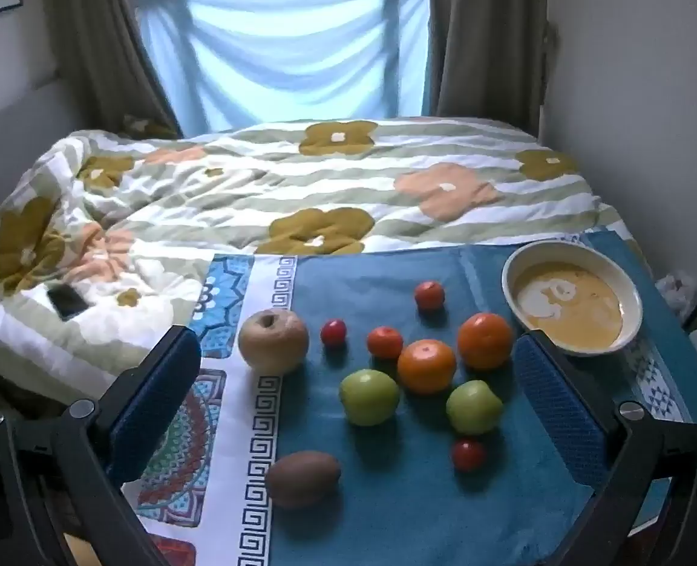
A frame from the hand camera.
1. If you measured straight from the brownish apple seen at column 274, row 340 to the dark phone seen at column 68, row 303 with a ruler, what would you get (centimetres)?
70 cm
2. What's the as-the-crow-flies distance from the brown kiwi seen at column 302, row 478 to the bed seen at column 300, row 191 (centimetres)?
85 cm
3. For my depth test, please say which of the brown kiwi seen at column 302, row 478 and the bed seen at column 300, row 191 is the farther object.
the bed
4. Roughly how far is the spot at pixel column 51, row 331 from the spot at pixel column 285, row 385 in the actual scene (centimetres)?
63 cm
5. What's the camera depth reading for the dark phone seen at column 68, row 303 (centimetres)?
71 cm
